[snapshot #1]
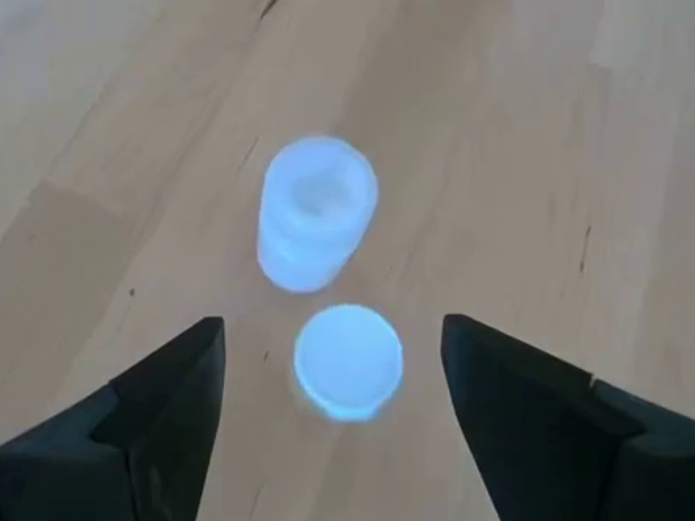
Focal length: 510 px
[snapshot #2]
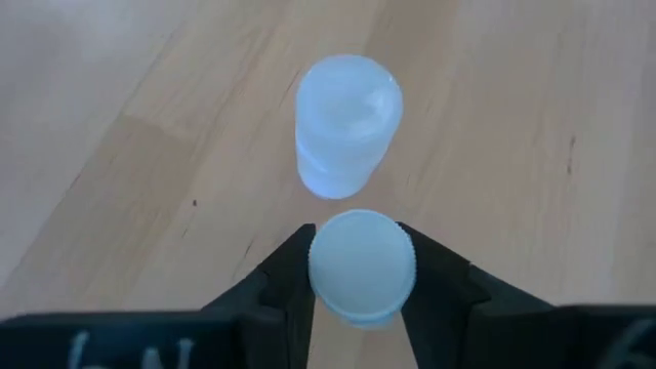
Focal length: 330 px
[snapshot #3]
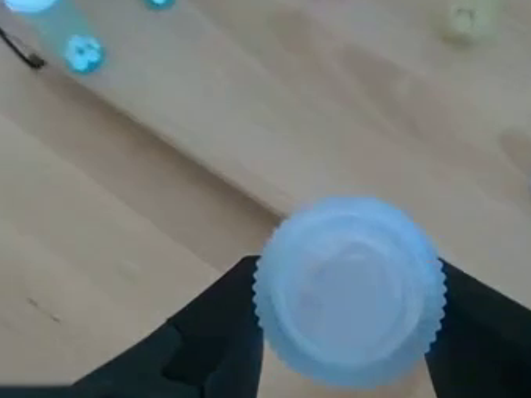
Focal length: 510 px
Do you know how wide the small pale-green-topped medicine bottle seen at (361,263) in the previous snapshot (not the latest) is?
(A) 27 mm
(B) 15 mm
A
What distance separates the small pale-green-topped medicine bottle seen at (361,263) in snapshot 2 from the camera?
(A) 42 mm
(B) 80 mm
B
